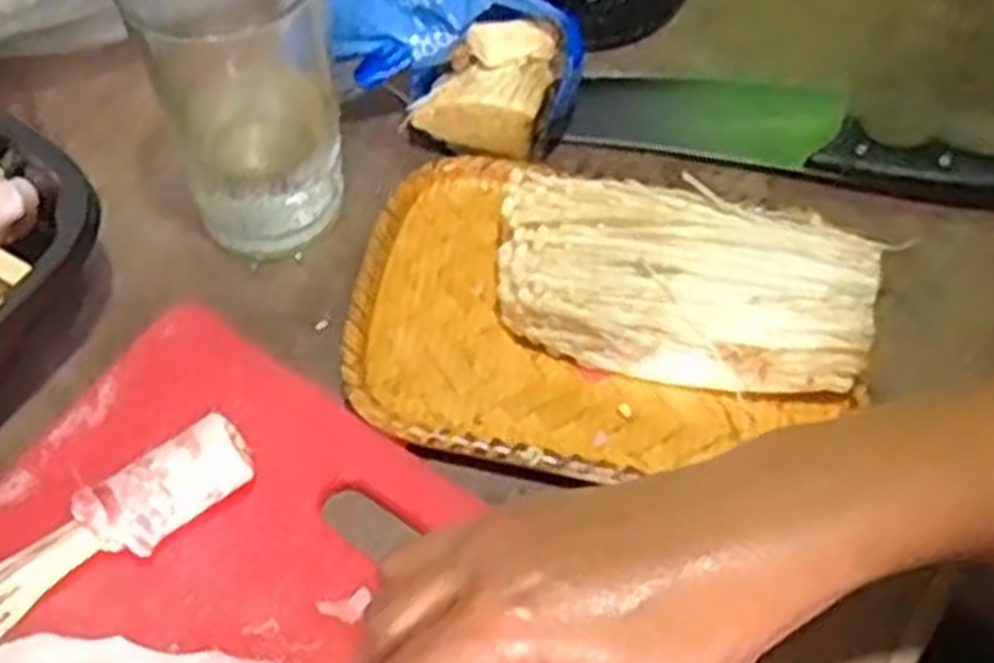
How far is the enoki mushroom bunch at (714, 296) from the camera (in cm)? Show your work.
Endpoints: (496, 259), (876, 306)
Actual span ≈ 13.9 cm
Span in pixels = sqrt((876 - 496)^2 + (306 - 259)^2) = 383 px
Focal length ≈ 1140 px
Depth = focal length * actual span / span in pixels = 1140 * 13.9 / 383 = 41.4 cm
